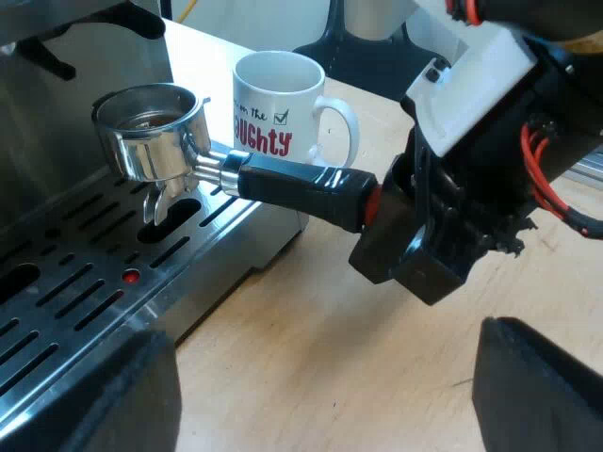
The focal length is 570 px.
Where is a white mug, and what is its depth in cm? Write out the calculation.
Pixel: (281, 103)
Edges: (234, 108), (350, 108)
Size in the image = 350 - 234 = 116 px
Actual size ≈ 10.2 cm
Distance = focal length * actual size / size in the image = 570 * 10.2 / 116 = 50.1 cm
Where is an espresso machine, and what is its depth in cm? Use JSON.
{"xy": [92, 277], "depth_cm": 35.4}
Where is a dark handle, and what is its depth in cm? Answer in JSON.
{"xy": [330, 193], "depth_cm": 27.9}
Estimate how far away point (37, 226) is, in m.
0.38
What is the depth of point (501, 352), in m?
0.10
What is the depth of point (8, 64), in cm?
33.0
